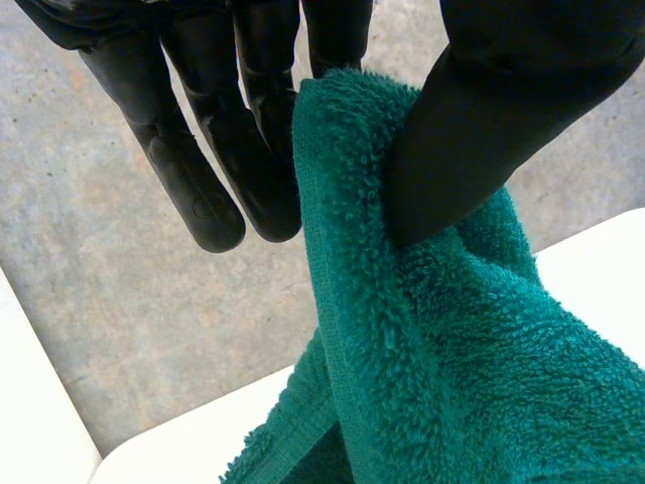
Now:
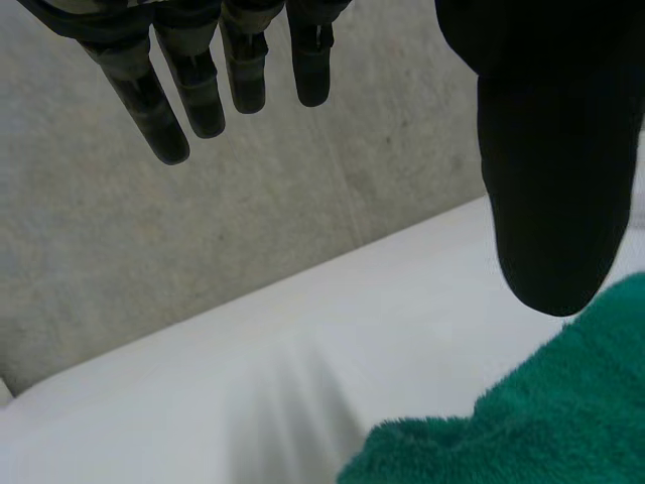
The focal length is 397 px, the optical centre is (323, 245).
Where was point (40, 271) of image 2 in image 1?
[126, 351]
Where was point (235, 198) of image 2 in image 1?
[280, 286]
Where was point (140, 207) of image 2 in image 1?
[205, 297]
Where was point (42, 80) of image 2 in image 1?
[135, 203]
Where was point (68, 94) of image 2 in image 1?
[153, 213]
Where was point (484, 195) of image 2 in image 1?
hidden
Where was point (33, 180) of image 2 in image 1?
[124, 280]
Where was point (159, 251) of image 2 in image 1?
[219, 332]
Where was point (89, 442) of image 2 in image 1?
out of view
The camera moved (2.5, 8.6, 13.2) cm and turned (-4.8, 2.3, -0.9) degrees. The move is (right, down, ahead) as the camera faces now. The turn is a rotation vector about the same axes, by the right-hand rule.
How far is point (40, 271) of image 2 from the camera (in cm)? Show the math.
Match in image 1: (126, 351)
Lens distortion: small
With the camera's turn undone = (126, 351) rotated by (4.8, -2.3, 0.9) degrees = (108, 315)
Shift in x = 108 − 40 = 68 px
Pixels from centre = 108 − 323 = -215 px
Depth = (focal length × move right − pixels from centre × move ahead) / shift = (397 × 2.5 − (-215) × 13.2) / 68 = (992.5 − (-2838)) / 68 = 3830.5 / 68 = 56.3 cm
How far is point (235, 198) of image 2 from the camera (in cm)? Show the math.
Match in image 1: (280, 286)
Lens distortion: small
With the camera's turn undone = (280, 286) rotated by (4.8, -2.3, 0.9) degrees = (264, 252)
Shift in y = 252 − 198 = 54 px
Pixels from centre = 252 − 245 = 7 px
Depth = (focal length × move down − pixels from centre × move ahead) / shift = (397 × 8.6 − 7 × 13.2) / 54 = (3414.2 − 92.4) / 54 = 3321.8 / 54 = 61.5 cm
